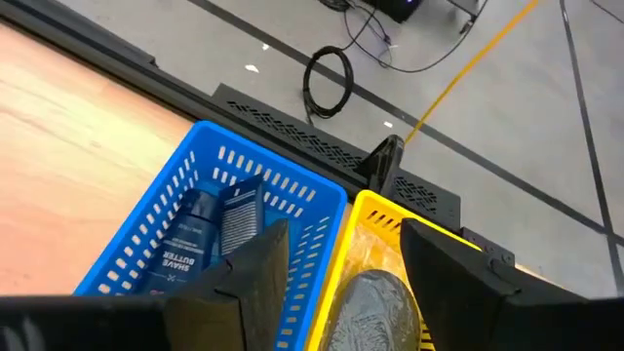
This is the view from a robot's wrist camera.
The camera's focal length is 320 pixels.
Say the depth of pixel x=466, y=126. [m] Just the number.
1.810
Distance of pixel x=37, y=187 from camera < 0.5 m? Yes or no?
Yes
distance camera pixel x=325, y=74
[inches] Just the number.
61.1
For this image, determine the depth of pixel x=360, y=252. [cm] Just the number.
24.3
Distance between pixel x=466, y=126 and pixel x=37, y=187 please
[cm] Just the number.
194.9
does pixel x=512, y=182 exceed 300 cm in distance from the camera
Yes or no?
No
